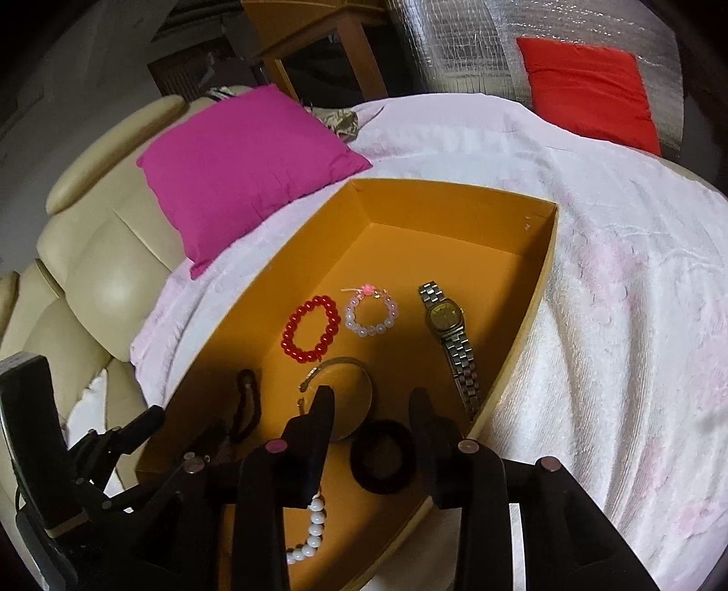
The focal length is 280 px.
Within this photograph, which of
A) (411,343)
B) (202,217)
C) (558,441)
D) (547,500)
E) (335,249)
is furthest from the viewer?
(202,217)

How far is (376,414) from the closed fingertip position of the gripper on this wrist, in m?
0.056

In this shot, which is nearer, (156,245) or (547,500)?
(547,500)

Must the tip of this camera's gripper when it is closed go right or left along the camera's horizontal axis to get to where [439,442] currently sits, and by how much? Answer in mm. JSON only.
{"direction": "right", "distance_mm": 22}

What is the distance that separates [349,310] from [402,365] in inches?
2.78

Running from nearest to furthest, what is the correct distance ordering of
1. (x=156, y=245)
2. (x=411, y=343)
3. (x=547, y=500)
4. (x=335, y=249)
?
(x=547, y=500), (x=411, y=343), (x=335, y=249), (x=156, y=245)

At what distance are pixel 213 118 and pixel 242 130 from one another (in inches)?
3.67

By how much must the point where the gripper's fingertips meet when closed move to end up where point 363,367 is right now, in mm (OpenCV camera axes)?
(-4, -3, 72)

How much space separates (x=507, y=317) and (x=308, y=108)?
82.0cm

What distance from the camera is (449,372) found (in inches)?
7.00

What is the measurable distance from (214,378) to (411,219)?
235 millimetres

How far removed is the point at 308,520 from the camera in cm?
15.1

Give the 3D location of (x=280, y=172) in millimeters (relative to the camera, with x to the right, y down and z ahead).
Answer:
(-153, -259, 425)

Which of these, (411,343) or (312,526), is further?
(411,343)

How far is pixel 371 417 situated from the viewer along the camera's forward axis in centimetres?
17.9

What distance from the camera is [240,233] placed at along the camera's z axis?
0.432m

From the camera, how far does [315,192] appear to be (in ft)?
1.524

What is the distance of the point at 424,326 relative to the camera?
0.667ft

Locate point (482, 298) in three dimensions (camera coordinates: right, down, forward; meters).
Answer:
(0.086, -0.016, 0.199)

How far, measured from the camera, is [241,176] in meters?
0.407

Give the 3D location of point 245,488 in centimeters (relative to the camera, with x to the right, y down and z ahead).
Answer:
(-3.1, 4.2, 5.7)

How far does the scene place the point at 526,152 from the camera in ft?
1.120

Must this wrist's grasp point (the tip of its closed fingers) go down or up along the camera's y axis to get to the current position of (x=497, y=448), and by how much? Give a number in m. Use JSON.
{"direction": "down", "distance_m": 0.039}

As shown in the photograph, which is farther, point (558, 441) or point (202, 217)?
point (202, 217)

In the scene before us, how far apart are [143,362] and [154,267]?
0.189 m

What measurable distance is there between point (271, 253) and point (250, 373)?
7.94 inches

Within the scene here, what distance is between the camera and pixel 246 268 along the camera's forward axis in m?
0.369
